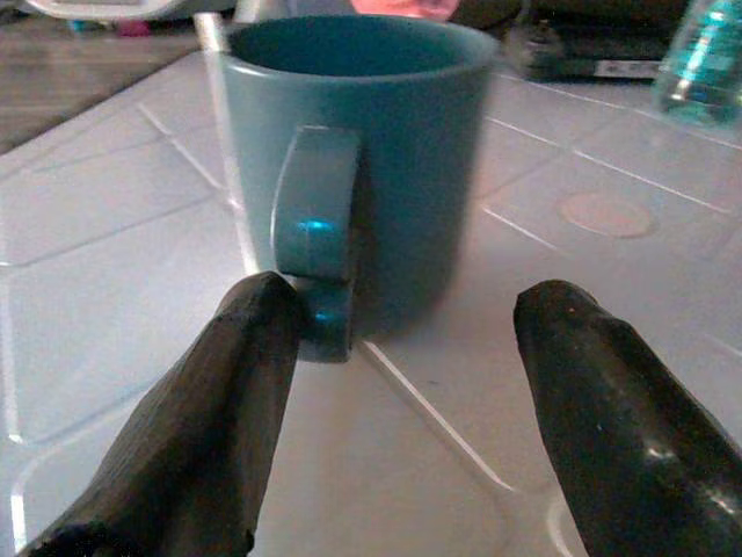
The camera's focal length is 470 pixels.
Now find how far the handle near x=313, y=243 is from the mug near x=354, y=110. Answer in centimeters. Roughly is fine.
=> 3 cm.
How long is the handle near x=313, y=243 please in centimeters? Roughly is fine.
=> 5 cm.
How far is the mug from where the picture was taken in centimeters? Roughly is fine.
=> 10 cm.
